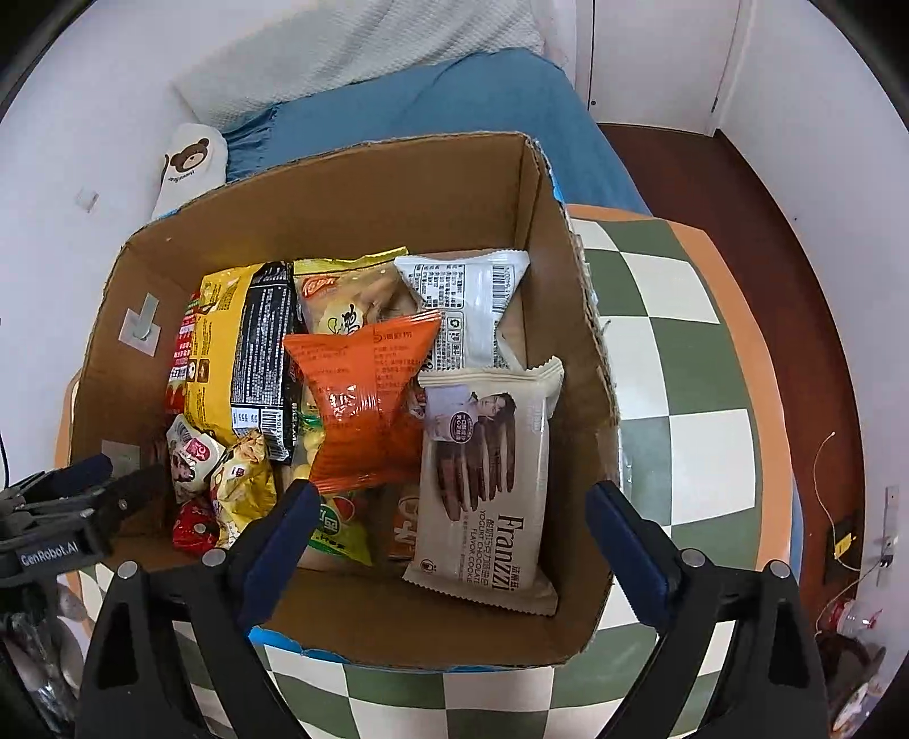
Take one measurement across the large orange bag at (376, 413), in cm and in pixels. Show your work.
True size ≈ 8.5 cm
Edge pixels: (362, 327), (388, 482)
Apparent size = √((388 − 362)² + (482 − 327)²) = 157 px
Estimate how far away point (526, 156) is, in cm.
16.1
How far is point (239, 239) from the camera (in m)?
0.22
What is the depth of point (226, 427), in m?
0.21
